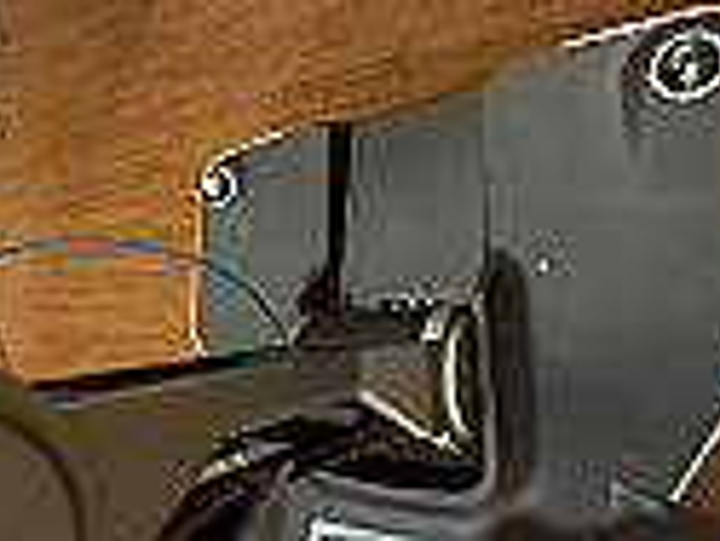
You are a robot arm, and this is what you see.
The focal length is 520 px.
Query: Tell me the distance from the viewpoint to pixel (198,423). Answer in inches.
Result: 9
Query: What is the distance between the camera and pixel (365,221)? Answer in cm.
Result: 62
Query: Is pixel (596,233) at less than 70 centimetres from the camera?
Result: Yes.
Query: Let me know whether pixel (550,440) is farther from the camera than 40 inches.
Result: No.
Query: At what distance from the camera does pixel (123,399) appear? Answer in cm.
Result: 20
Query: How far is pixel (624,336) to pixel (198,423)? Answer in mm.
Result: 338
